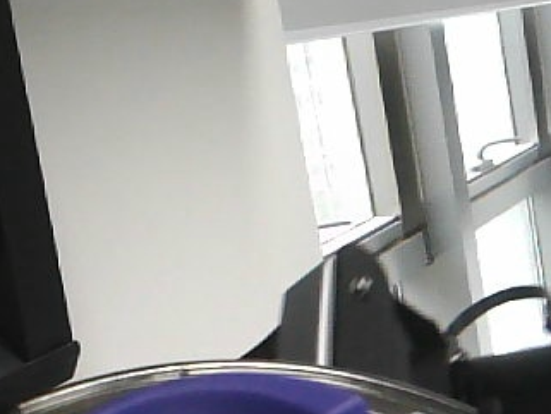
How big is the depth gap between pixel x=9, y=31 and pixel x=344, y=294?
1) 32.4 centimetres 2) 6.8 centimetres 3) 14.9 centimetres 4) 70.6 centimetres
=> 3)
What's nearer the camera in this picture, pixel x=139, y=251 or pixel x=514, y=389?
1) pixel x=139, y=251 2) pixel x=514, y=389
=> 2)
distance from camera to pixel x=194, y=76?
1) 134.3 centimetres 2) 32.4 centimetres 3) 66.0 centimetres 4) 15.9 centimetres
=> 3)
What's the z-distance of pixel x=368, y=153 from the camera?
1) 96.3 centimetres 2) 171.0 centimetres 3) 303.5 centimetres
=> 2)
